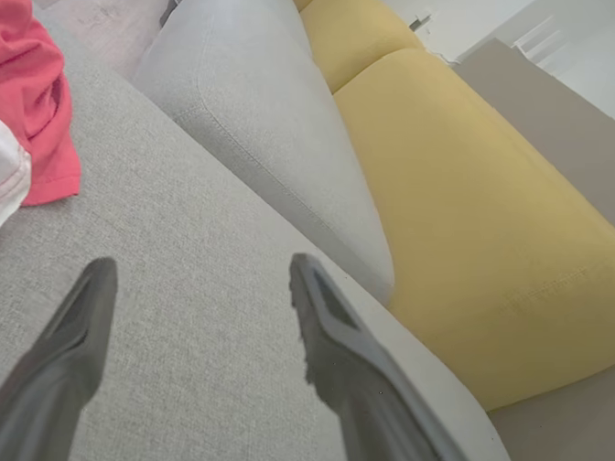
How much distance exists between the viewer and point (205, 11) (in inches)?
39.43

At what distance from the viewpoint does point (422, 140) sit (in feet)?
4.031

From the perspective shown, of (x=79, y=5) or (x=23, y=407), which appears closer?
(x=23, y=407)

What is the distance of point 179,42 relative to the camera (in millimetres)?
827

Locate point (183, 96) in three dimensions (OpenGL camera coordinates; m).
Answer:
(-0.177, 0.196, -0.630)

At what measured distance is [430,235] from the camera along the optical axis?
0.997 m

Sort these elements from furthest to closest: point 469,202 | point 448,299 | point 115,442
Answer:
point 469,202 > point 448,299 > point 115,442

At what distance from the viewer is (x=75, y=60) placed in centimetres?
32.8

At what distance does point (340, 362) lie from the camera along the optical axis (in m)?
0.082

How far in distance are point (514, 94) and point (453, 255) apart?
93.4cm

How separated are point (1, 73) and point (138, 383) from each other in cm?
16.8

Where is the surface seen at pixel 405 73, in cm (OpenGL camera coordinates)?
(29.9, 49.3, -150.7)

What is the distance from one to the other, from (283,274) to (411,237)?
674 millimetres

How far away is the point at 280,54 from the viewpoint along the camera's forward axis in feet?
3.650

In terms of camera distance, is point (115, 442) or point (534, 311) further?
point (534, 311)

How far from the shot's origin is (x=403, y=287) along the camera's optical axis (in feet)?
3.121

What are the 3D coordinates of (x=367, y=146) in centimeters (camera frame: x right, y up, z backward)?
(16.5, 24.1, -136.1)

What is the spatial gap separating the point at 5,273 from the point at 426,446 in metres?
0.179

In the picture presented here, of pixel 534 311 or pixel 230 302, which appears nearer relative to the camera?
pixel 230 302

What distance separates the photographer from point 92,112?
29.4cm

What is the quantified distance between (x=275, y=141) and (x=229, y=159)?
0.327 feet

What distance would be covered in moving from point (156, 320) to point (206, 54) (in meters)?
0.625

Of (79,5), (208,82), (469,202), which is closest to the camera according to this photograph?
(208,82)
